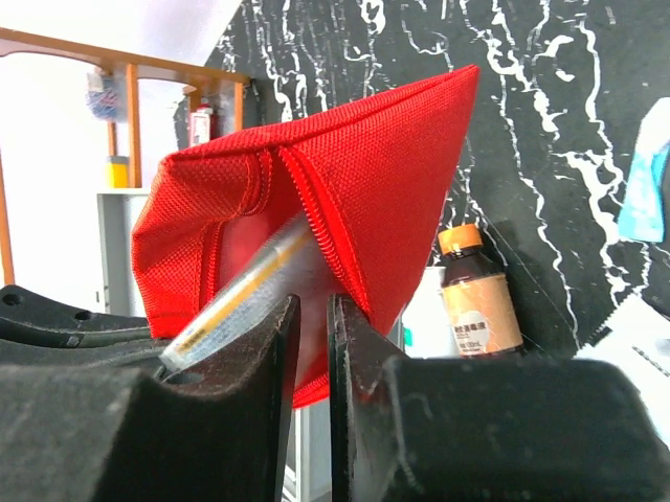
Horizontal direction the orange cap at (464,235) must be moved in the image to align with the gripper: left.
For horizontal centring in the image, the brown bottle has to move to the left.
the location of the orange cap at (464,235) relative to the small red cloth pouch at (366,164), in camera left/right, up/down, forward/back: 8.0 centimetres right, 1.4 centimetres down and 16.1 centimetres forward
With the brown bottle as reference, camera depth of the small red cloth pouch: closer.
